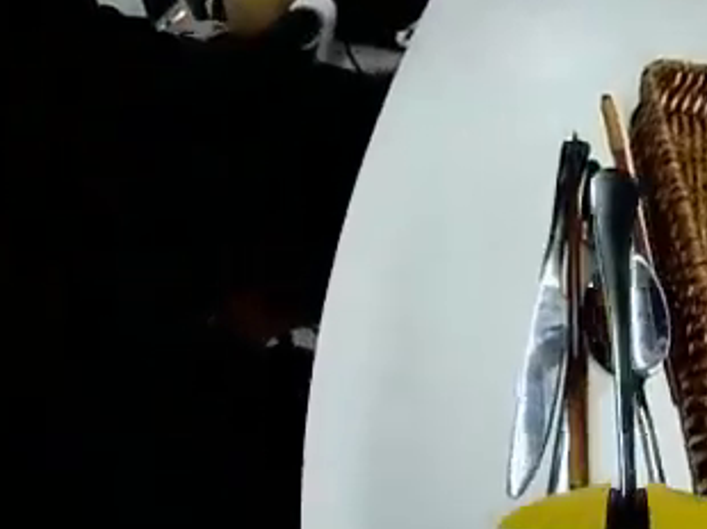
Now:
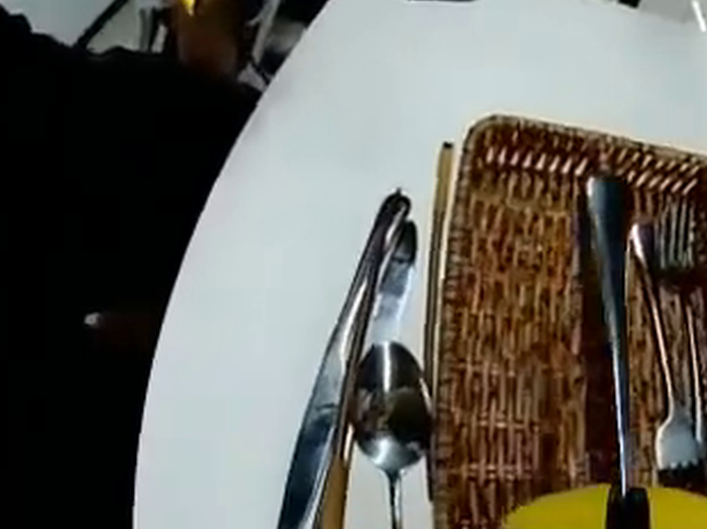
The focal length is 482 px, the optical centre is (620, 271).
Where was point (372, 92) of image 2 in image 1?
[514, 62]
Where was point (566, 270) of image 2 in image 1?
out of view
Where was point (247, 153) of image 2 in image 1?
[398, 119]
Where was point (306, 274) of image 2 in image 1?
[499, 213]
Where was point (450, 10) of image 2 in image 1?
out of view
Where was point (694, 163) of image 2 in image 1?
out of view
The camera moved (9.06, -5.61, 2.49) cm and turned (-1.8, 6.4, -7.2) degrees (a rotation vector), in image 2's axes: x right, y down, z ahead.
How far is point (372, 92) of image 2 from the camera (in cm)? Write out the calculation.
Same point in image 1: (514, 62)
Lens distortion: too large to triangulate
Depth by eye ≈ 32.7 cm
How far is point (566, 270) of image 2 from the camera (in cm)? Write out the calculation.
Same point in image 1: out of view, so can't triangulate
Depth by eye ≈ 30.1 cm
